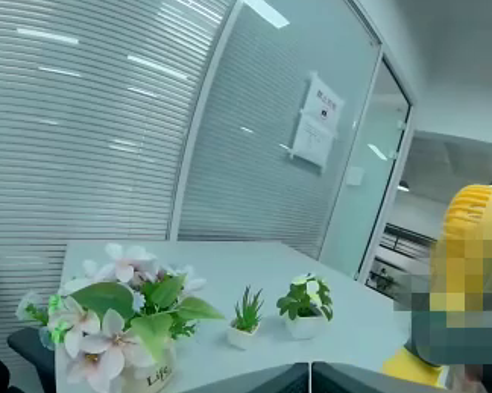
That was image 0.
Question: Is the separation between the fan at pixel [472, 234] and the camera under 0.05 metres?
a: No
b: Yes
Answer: a

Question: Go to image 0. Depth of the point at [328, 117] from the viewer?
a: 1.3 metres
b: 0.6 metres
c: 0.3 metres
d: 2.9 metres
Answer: a

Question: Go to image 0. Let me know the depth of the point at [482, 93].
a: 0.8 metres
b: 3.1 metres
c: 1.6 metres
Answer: c

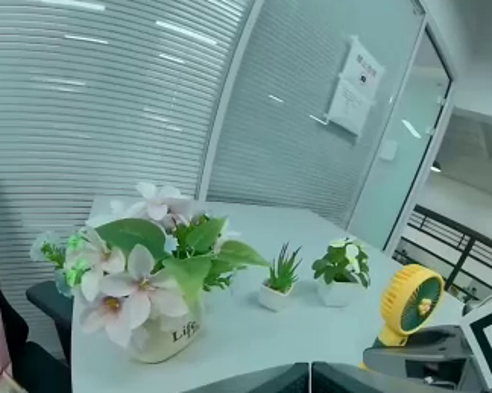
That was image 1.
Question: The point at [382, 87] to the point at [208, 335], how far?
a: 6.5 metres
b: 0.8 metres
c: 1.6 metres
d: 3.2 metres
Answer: c

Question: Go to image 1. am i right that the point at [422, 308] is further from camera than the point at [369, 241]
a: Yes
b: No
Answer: b

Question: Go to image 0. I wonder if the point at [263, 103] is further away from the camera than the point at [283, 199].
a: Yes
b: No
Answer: b

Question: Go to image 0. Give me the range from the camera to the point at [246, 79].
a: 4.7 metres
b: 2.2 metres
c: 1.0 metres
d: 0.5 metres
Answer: c

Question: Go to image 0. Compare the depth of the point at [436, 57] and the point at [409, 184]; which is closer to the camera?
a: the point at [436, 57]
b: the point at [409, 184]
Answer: a

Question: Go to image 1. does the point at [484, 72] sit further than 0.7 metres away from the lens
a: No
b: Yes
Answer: b

